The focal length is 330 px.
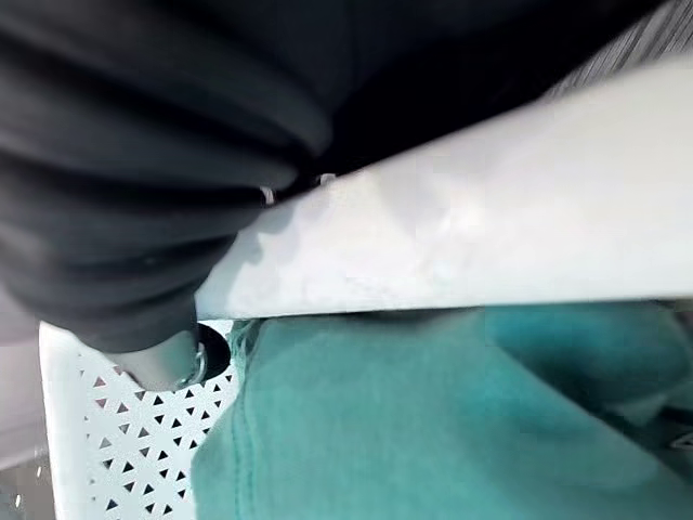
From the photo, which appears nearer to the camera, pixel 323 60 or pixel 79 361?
pixel 323 60

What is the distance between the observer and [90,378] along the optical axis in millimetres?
158

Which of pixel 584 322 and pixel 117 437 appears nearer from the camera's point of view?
pixel 584 322

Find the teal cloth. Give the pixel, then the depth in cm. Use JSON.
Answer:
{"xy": [433, 423], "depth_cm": 7.0}

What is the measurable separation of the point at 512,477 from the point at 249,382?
63mm

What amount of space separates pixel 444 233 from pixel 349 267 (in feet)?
0.065

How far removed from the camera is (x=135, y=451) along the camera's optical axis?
0.166 meters

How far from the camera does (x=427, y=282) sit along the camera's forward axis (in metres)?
0.061

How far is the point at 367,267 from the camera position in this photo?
64 millimetres

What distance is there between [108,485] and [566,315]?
206 millimetres

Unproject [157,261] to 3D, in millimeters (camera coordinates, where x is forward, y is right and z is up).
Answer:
(60, -33, 2)

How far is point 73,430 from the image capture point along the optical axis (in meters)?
0.151

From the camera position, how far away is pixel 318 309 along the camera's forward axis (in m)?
0.076

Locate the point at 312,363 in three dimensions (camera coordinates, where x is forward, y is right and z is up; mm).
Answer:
(81, -6, -22)

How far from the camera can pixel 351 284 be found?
6.8 cm

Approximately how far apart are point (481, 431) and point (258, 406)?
0.167ft

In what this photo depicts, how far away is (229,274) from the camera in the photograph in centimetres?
8.0

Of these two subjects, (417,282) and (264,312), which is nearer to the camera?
(417,282)
